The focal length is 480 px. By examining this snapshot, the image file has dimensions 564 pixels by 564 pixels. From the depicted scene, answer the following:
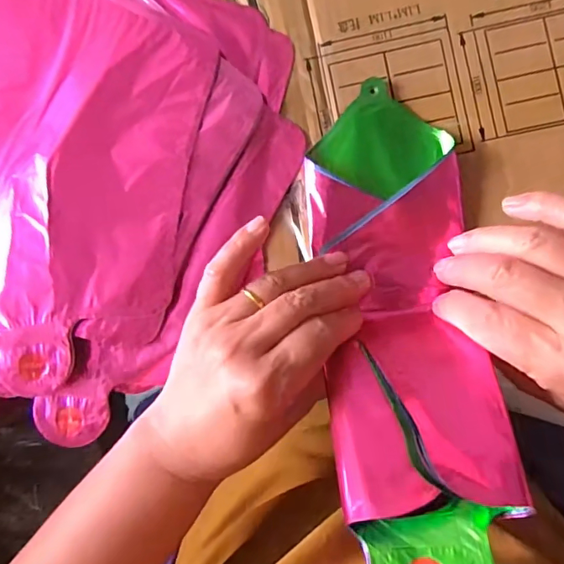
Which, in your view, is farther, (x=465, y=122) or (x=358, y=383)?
(x=465, y=122)

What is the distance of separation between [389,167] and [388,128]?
0.022m

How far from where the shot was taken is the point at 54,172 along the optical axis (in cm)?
27.7

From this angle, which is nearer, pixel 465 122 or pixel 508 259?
pixel 508 259

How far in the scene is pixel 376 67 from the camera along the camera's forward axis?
0.913ft

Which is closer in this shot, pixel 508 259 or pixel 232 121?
pixel 508 259

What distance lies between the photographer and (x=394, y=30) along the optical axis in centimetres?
27.9

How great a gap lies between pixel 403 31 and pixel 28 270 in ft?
0.837

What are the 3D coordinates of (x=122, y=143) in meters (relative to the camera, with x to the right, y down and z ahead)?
(-0.091, -0.079, 0.274)

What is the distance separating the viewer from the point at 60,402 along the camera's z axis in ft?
0.909

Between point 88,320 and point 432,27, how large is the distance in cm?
25.8

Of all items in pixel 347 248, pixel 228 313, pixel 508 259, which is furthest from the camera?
pixel 347 248

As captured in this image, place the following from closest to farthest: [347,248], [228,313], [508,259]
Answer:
[508,259], [228,313], [347,248]

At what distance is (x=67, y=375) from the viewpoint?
0.270 m

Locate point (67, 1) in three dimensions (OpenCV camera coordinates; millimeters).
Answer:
(-130, -170, 291)

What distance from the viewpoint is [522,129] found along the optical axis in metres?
0.268

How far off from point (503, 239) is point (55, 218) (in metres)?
0.239

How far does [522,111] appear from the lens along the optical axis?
0.883ft

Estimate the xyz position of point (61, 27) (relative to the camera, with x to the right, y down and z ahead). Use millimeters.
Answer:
(-133, -153, 290)

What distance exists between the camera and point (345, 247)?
271 millimetres

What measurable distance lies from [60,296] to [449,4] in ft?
0.907

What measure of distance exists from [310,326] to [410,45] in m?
0.176

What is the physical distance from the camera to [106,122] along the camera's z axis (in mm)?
276
